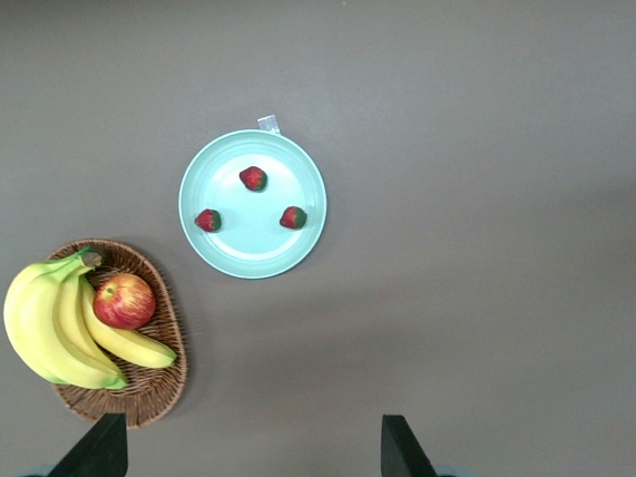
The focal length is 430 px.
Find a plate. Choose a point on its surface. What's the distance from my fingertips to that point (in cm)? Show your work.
Where the fingertips would meet: at (255, 423), depth ≈ 16.4 cm
Plate: at (251, 246), depth ≈ 60.2 cm
Ahead = object depth − fingertip depth = 60.2 − 16.4 = 43.8 cm
Right of the fingertips ≈ -3.4 cm
Down from the fingertips ≈ -8.1 cm
Straight-line distance = √(ahead² + right² + down²) = √(43.8² + (-3.4)² + (-8.1)²) = 44.7 cm
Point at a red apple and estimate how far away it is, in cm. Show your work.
Location: (125, 302)
Opposite edges: (101, 320), (147, 285)
Size in the image = √((147 − 101)² + (320 − 285)²) = 58 px
Physical size ≈ 7.3 cm
Distance = focal length × physical size ÷ size in the image = 430 × 7.3 ÷ 58 = 54.1 cm
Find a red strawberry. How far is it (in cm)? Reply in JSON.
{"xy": [293, 218], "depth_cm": 56.8}
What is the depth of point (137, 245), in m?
0.615
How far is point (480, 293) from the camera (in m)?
0.605
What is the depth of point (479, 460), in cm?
63.7
